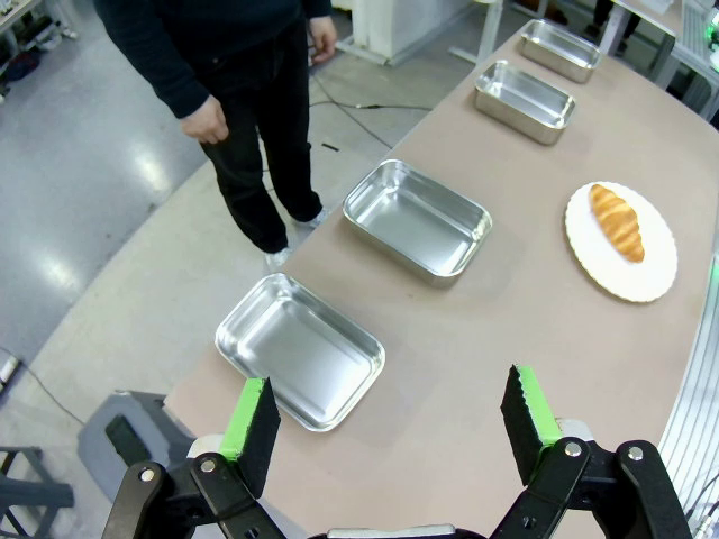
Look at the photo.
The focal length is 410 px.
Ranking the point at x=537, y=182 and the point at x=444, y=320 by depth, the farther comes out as the point at x=537, y=182.
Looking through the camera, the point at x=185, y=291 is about 1.57m away.
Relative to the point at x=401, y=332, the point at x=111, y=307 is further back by 1.02m.
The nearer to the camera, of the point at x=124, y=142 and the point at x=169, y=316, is the point at x=169, y=316.
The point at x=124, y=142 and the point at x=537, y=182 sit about 2.19m from each other.
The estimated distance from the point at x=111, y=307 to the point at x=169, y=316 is 0.31m.
